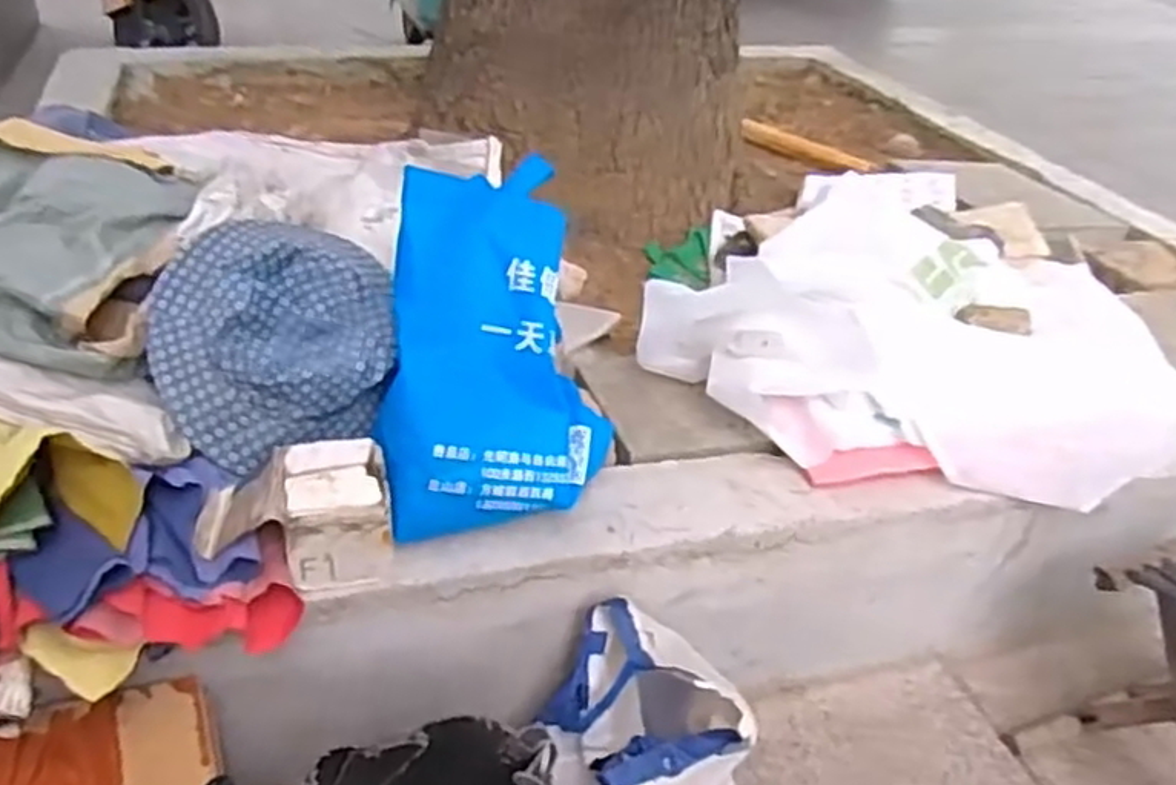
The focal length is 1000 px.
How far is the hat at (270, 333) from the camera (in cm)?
102.0
